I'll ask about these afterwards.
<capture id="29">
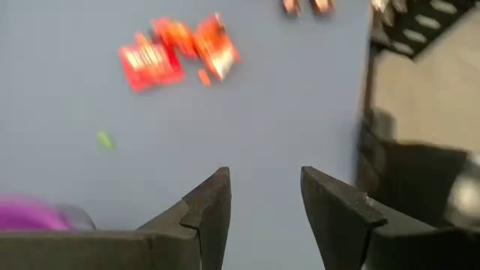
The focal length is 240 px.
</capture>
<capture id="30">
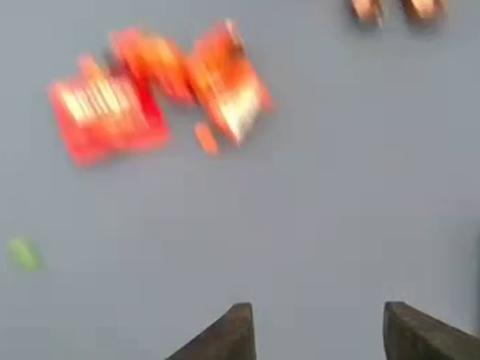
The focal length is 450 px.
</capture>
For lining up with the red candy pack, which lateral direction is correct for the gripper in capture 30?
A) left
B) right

A)

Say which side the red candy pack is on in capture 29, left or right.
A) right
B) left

B)

